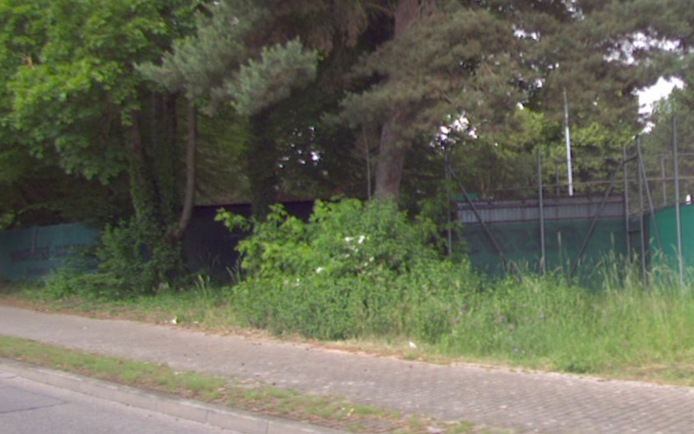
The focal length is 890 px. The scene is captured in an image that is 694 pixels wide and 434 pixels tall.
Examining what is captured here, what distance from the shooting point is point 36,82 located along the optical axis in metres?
16.3

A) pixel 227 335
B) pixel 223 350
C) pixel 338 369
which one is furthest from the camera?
pixel 227 335

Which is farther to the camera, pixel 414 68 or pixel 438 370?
pixel 414 68

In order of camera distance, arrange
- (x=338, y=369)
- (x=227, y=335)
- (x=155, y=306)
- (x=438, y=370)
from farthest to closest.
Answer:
1. (x=155, y=306)
2. (x=227, y=335)
3. (x=338, y=369)
4. (x=438, y=370)

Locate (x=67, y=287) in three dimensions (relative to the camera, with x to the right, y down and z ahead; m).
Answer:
(-7.62, 1.92, 26.52)

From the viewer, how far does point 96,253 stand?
22857mm

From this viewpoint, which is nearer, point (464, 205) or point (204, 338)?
point (204, 338)

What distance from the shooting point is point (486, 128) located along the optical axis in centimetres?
1438

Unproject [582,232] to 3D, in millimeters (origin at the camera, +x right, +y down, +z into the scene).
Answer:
(6182, 369, 22636)

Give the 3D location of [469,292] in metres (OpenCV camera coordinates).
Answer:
(1.93, 1.16, 13.84)

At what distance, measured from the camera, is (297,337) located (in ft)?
43.3

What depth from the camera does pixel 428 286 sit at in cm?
1318

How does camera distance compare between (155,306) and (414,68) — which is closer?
(414,68)

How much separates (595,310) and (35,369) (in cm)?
733

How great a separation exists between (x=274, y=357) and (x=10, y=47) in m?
10.0

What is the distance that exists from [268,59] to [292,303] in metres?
3.70

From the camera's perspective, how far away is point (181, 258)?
23939 mm

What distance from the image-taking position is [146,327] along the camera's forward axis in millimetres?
16329

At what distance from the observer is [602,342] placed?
10.1 metres

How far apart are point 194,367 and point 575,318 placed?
4.69 meters

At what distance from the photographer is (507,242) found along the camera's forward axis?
2278cm

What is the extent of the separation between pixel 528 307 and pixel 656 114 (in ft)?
15.9

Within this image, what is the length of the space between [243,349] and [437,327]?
262 centimetres
